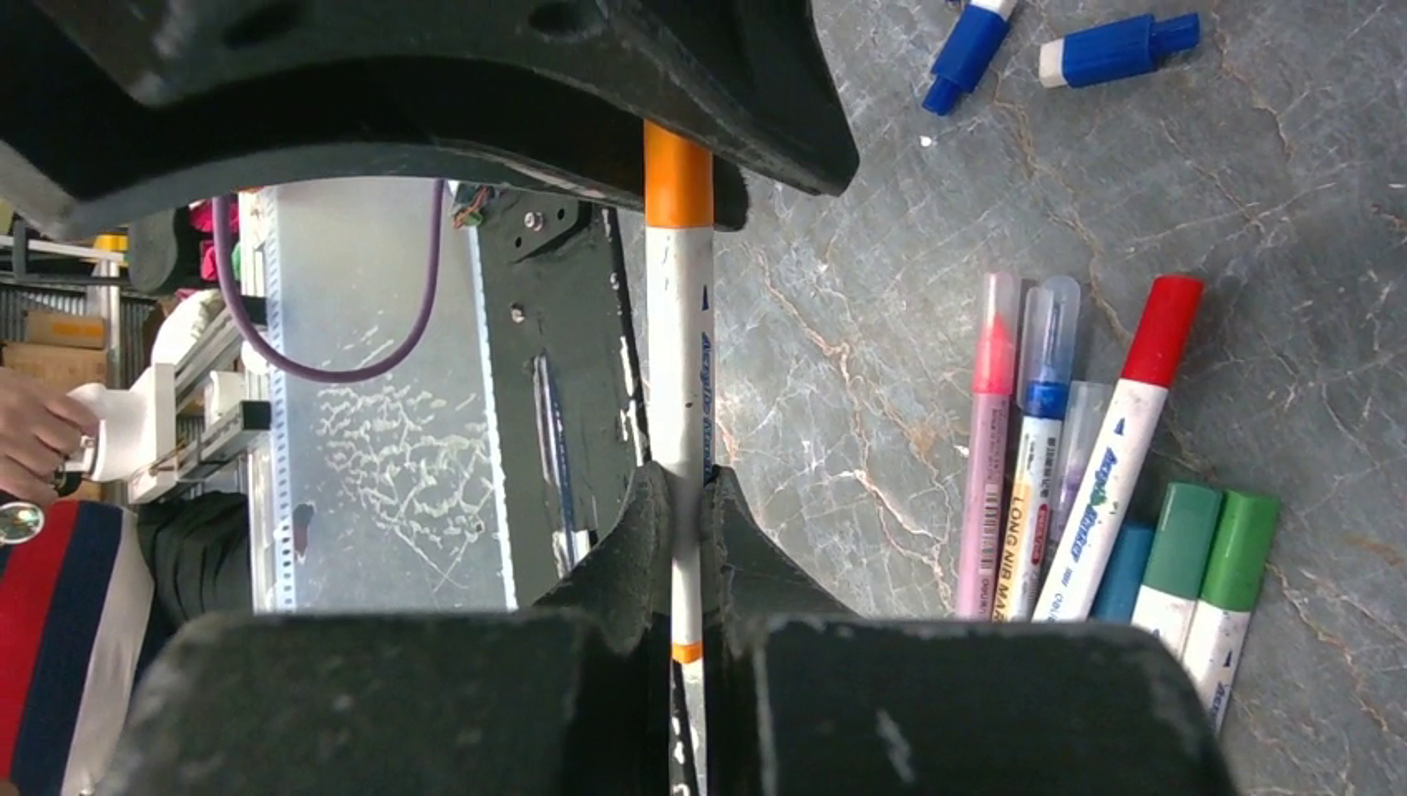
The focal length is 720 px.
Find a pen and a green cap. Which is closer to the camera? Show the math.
Pen: at (1052, 302), depth ≈ 21.8 cm
Green cap: at (1248, 509), depth ≈ 18.2 cm
Compare the depths: 18.2 < 21.8
Closer to the camera: green cap
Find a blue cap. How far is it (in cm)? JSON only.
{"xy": [1115, 596], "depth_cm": 20.0}
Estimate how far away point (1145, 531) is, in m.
0.198
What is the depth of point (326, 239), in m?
0.615
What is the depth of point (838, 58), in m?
0.280
